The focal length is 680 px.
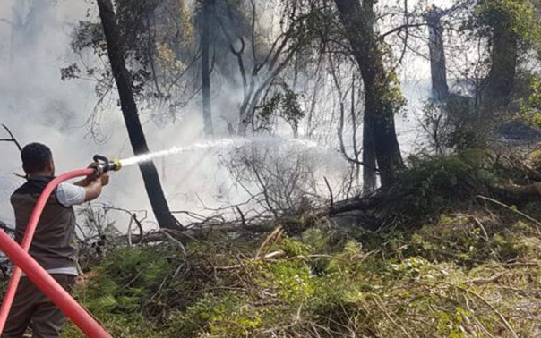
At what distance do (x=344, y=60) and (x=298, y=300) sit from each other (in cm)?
773

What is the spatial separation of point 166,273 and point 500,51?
7.95 m

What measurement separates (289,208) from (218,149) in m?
7.73

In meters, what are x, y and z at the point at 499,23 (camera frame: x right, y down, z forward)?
(3.85, -2.45, 11.76)

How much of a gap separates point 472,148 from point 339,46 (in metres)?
2.88

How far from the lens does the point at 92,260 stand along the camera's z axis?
24.2 feet

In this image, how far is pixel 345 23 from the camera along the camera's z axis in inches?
444

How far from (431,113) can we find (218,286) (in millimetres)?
7338

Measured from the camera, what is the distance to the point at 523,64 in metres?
12.1

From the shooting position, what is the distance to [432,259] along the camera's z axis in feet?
24.2

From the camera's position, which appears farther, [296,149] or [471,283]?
[296,149]

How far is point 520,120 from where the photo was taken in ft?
44.6

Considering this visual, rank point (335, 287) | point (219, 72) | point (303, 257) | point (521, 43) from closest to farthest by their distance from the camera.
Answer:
point (335, 287)
point (303, 257)
point (521, 43)
point (219, 72)

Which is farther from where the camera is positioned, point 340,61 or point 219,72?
point 219,72

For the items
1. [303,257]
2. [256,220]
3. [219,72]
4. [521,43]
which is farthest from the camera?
[219,72]

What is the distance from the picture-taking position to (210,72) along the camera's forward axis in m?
17.1

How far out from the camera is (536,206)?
893 centimetres

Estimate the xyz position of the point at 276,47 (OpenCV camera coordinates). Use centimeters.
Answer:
(12, -258, 1473)

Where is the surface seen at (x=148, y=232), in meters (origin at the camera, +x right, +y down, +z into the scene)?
(-1.46, 0.76, 8.12)

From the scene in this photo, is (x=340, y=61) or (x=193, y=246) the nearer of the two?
(x=193, y=246)

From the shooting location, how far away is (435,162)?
9.52 metres

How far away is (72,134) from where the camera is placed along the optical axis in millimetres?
18750

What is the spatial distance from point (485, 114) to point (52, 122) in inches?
462
